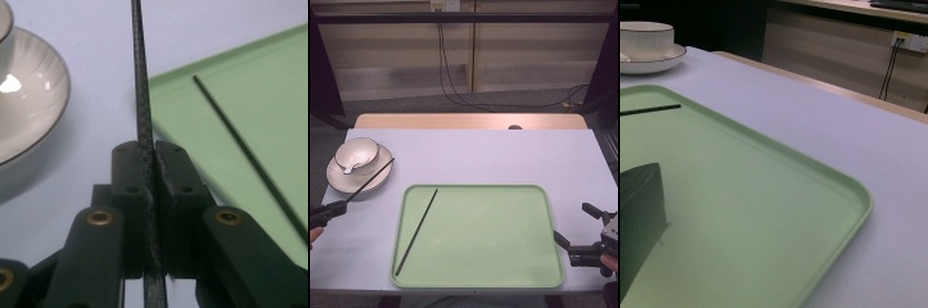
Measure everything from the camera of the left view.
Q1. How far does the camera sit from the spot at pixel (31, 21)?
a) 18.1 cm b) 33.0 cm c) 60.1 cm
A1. b)

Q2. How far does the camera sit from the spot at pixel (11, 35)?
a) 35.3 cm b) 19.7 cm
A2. b)

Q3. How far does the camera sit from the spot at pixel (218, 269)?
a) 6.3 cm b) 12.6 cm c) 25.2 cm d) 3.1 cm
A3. a)

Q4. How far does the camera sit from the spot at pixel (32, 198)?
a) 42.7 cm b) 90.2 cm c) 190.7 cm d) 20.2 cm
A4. d)

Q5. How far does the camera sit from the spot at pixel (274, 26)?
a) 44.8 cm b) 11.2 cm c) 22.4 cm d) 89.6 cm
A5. a)

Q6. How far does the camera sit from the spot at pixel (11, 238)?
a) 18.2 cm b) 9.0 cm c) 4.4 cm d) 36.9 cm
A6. a)

